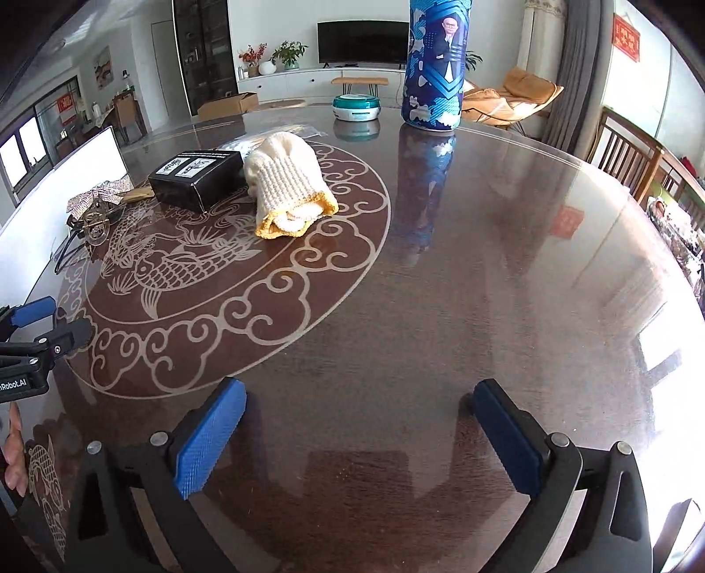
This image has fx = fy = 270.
what is distance of the spot at pixel x=391, y=188 to the camera
Answer in a sentence.
=> The photo places the spot at pixel x=391, y=188 at a depth of 0.193 meters.
Of the spot at pixel x=569, y=155 and the spot at pixel x=376, y=429, which one is farther from the camera? Answer in a sentence.
=> Out of the spot at pixel x=376, y=429 and the spot at pixel x=569, y=155, the one further from the camera is the spot at pixel x=569, y=155.
depth from camera for the spot at pixel x=277, y=404
Tell me briefly.
=> The spot at pixel x=277, y=404 sits 0.102 meters from the camera.
Is the spot at pixel x=298, y=275 nearer to the camera than the spot at pixel x=377, y=185, or the other way round? Answer in a sentence.
=> Between the spot at pixel x=377, y=185 and the spot at pixel x=298, y=275, the one more in the foreground is the spot at pixel x=298, y=275.
